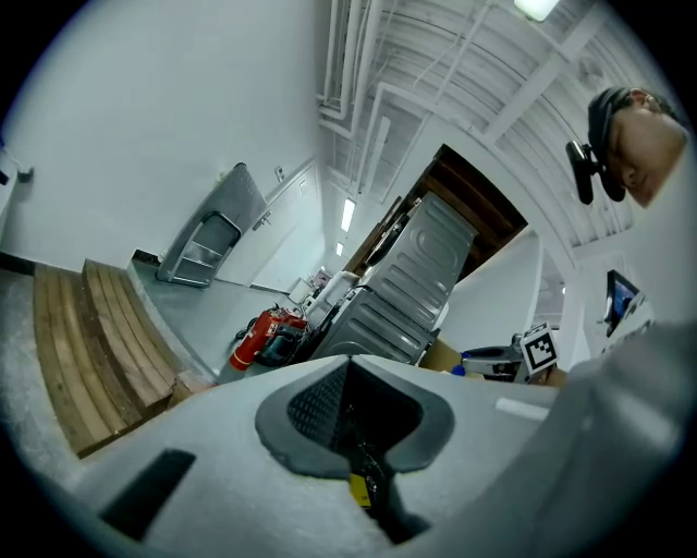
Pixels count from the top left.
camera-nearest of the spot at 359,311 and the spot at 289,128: The spot at 359,311.
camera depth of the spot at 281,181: 178 centimetres.
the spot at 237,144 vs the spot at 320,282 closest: The spot at 237,144.
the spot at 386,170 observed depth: 203 centimetres.
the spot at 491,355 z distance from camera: 26 centimetres.
